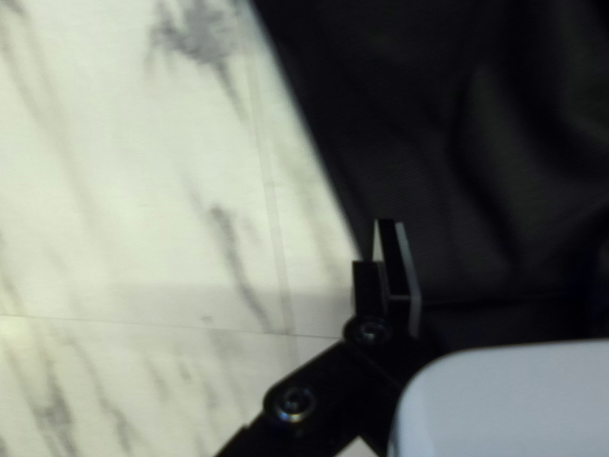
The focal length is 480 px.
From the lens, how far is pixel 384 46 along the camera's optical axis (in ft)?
0.586

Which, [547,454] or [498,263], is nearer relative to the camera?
[547,454]

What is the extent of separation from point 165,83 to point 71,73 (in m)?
0.058

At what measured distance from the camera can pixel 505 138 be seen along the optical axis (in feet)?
0.562

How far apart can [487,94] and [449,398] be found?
13.1cm

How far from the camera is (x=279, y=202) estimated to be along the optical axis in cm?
23.8

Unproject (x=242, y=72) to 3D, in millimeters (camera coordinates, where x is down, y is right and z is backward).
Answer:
(-71, -28, -229)

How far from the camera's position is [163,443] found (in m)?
0.313

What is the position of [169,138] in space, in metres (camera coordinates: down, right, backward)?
(-0.045, -0.068, -0.254)

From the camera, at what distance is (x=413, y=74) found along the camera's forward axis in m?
0.182

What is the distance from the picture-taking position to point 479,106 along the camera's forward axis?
0.575 feet

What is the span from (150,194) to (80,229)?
5.7cm

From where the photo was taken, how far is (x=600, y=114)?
156 millimetres

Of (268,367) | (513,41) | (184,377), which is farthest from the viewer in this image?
(184,377)

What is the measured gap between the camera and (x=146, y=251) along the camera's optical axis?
278 millimetres

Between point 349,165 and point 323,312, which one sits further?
point 323,312

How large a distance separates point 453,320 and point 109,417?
24.6 cm

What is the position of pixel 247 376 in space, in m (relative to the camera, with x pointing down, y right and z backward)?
(0.082, -0.031, -0.273)

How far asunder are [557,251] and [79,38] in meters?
0.245

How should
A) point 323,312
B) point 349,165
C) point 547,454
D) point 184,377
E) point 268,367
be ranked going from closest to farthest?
point 547,454
point 349,165
point 323,312
point 268,367
point 184,377

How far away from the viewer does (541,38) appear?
158 mm

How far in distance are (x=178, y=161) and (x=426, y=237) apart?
0.134 meters

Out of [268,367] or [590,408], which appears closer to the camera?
[590,408]
